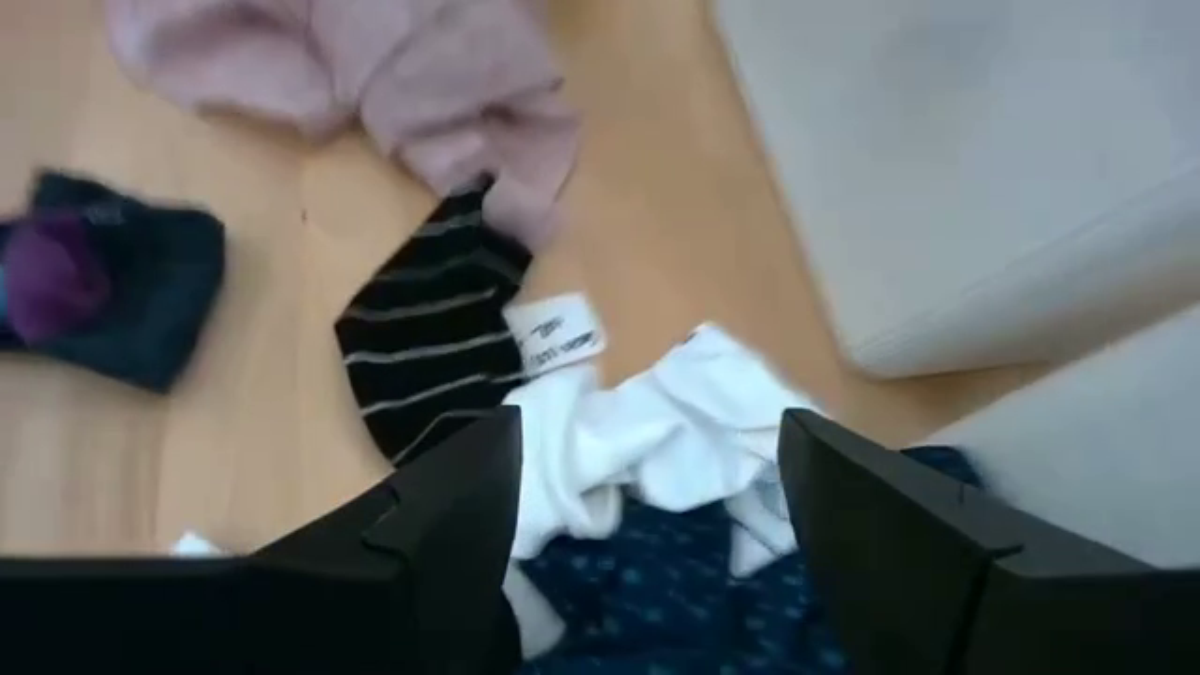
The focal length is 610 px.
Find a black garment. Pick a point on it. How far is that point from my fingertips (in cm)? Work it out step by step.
Where the fingertips would meet: pixel (662, 441), depth ≈ 10.9 cm
Black garment: pixel (426, 340), depth ≈ 27.4 cm
Forward = object depth - fingertip depth = 27.4 - 10.9 = 16.5 cm
Right of the fingertips ≈ -9.0 cm
Down from the fingertips ≈ -1.8 cm
Straight-line distance = √(forward² + right² + down²) = √(16.5² + (-9.0)² + (-1.8)²) = 18.9 cm
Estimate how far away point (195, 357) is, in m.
0.250
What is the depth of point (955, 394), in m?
0.362
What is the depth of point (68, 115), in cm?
28.0
